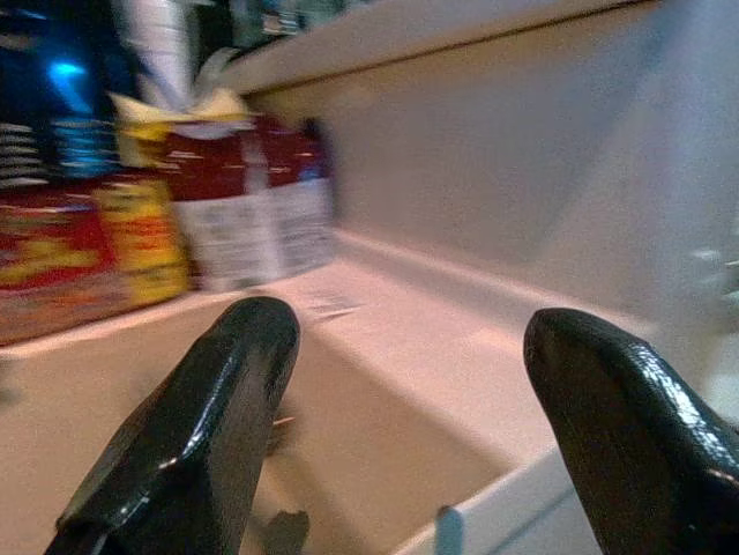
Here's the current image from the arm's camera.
Prompt: Can you tell me whether pixel (x=532, y=279) or pixel (x=651, y=228) is closer to the camera?
a) pixel (x=532, y=279)
b) pixel (x=651, y=228)
Response: b

Prompt: What's the additional depth of pixel (x=56, y=300) compared with pixel (x=641, y=493)?
a) 17 cm
b) 24 cm
c) 34 cm
Response: c

Prompt: How far from the camera would you say pixel (x=303, y=35) is?
a) 44 cm
b) 24 cm
Response: a

Prompt: how far between pixel (x=641, y=493) and pixel (x=303, y=35)
a) 75 cm
b) 47 cm
Response: b

Prompt: How far back from the lens is pixel (x=214, y=246)?
a) 45 cm
b) 72 cm
Response: a

